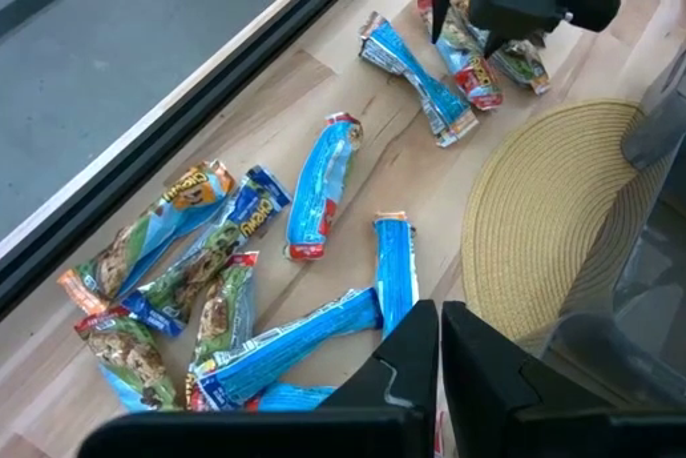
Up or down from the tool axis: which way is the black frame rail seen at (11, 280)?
You'd move down.
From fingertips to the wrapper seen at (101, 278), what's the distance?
approx 26.7 centimetres
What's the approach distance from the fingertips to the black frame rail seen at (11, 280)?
Around 15.5 centimetres forward.
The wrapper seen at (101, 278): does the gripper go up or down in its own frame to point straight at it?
Shift down.
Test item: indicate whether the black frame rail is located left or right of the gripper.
Left.
